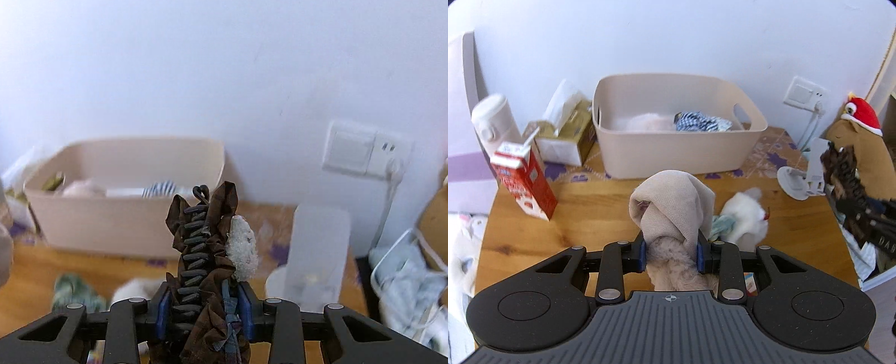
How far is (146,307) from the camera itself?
0.300 feet

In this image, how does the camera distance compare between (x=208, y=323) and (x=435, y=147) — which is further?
(x=435, y=147)

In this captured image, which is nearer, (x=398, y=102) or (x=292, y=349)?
(x=292, y=349)

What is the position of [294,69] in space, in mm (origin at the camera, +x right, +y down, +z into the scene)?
(112, -180, 411)

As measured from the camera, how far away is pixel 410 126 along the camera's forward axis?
41.3cm

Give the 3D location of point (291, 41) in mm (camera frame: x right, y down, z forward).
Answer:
(106, -220, 392)

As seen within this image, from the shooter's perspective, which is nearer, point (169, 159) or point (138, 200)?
point (138, 200)

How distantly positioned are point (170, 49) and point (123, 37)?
87 mm

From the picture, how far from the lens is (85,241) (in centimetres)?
35.3

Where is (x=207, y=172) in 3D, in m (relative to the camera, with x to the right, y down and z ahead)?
(-0.029, -0.017, 0.491)

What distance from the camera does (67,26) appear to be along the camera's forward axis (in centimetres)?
40.4

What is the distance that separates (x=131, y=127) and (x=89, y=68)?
14.1cm

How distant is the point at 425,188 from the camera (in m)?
0.46

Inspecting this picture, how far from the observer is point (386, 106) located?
16.11 inches

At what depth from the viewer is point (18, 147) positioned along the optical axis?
0.53 meters

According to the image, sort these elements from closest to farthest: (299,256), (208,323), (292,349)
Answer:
1. (292,349)
2. (208,323)
3. (299,256)

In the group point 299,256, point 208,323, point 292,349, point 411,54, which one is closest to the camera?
point 292,349

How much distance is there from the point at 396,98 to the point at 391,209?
21.9 cm

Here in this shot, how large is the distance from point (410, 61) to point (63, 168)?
0.61 m

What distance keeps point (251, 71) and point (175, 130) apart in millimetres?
165

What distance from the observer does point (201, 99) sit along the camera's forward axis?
45.4 centimetres

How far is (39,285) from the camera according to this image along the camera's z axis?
0.30 meters

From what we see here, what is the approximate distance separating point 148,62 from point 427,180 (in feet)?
1.81
